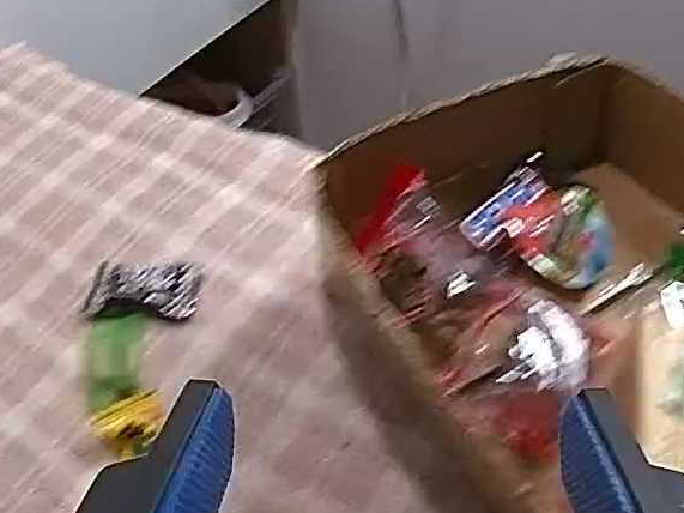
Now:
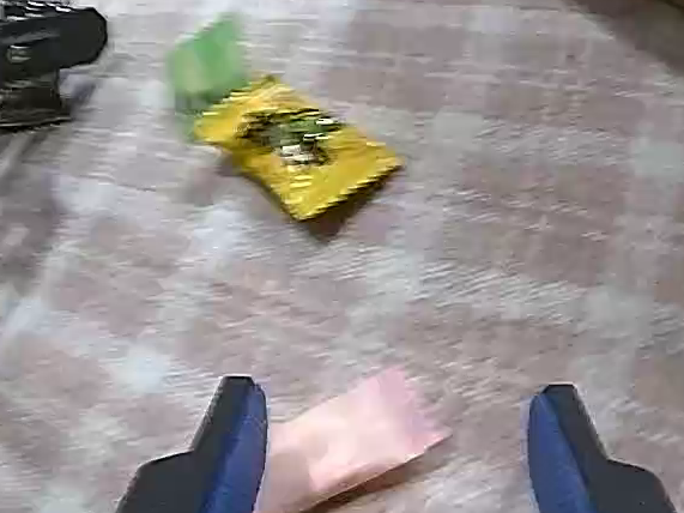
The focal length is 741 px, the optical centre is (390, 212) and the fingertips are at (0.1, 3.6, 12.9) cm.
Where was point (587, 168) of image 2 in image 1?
out of view
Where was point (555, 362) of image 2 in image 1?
out of view
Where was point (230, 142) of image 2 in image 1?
[113, 434]
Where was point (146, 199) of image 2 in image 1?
[49, 446]
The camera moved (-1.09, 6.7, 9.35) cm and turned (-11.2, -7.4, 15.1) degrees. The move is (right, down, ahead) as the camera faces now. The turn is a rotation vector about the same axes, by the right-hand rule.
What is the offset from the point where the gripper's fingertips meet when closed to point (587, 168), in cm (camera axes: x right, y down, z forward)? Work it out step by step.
Same point in image 1: out of view, so can't triangulate
Depth by eye ~ 15.5 cm
Right of the camera = (x - centre x) * depth / focal length = (587 - 390) * 15.5 / 741 = 4.1 cm
Down from the camera = (y - centre y) * depth / focal length = (168 - 212) * 15.5 / 741 = -0.9 cm
From the fingertips = (right, down, depth) - fingertips = (4.1, -0.9, 15.5) - (0.1, 3.6, 12.9) = (4.0, -4.5, 2.6) cm
Would closing now pinch that exact spot? no
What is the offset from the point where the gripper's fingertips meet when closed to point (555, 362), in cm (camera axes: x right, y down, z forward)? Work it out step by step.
Same point in image 1: out of view, so can't triangulate
Depth by eye ~ 13.3 cm
Right of the camera ~ 3.1 cm
Down from the camera ~ 2.8 cm
From the fingertips = (right, down, depth) - fingertips = (3.1, 2.8, 13.3) - (0.1, 3.6, 12.9) = (3.0, -0.8, 0.4) cm
Would closing now pinch that exact spot? maybe
